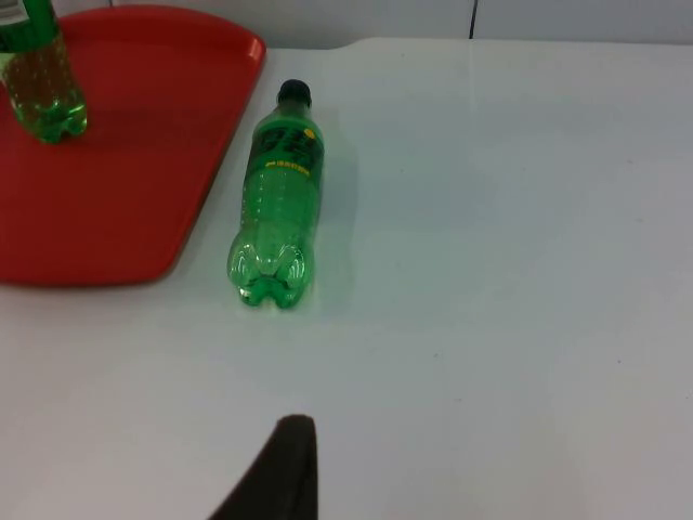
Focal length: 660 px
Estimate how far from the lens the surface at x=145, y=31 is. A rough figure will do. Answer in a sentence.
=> The estimated depth of the surface at x=145, y=31 from the camera is 0.71 meters.
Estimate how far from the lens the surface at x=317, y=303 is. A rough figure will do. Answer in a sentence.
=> The estimated depth of the surface at x=317, y=303 from the camera is 0.49 meters.
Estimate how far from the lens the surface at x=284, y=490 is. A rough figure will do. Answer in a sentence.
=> The estimated depth of the surface at x=284, y=490 from the camera is 0.09 meters.
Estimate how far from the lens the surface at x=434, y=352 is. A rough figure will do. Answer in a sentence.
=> The estimated depth of the surface at x=434, y=352 from the camera is 0.46 meters.
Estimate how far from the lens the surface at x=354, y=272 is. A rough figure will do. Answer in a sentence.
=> The estimated depth of the surface at x=354, y=272 from the camera is 0.51 meters.
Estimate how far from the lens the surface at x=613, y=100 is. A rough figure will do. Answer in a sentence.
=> The estimated depth of the surface at x=613, y=100 from the camera is 0.65 meters.
